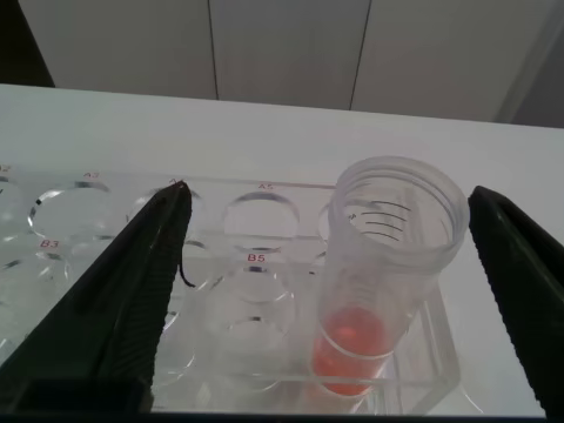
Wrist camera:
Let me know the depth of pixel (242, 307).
12.9 cm.
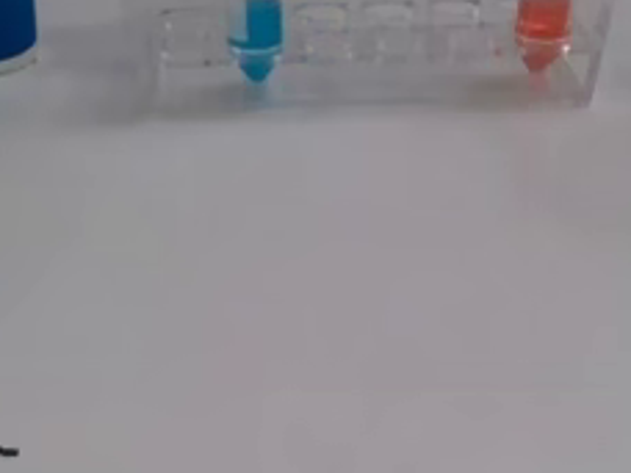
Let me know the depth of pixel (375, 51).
46.7 cm.
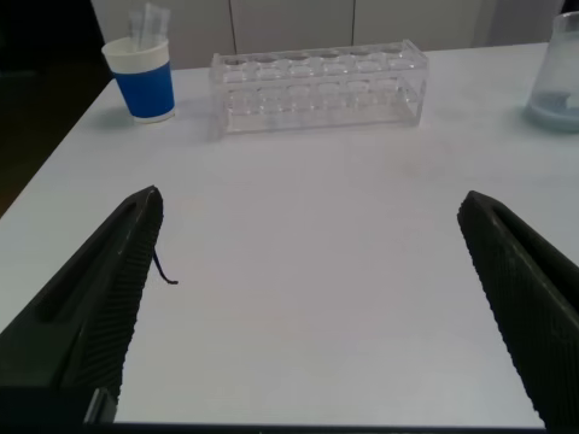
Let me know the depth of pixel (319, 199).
36.3 cm.
